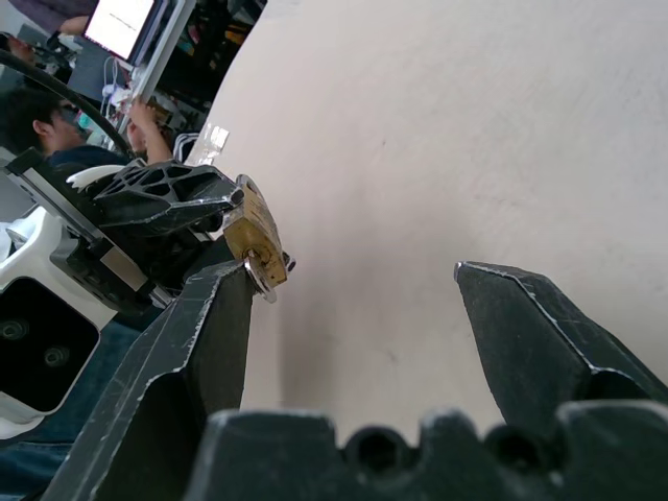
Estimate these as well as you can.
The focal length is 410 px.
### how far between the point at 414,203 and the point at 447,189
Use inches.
0.7 in.

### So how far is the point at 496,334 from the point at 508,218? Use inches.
3.4 in.

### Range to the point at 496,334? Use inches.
3.3 in.

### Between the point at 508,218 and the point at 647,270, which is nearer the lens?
The point at 647,270.

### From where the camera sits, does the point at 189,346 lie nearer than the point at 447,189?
Yep.

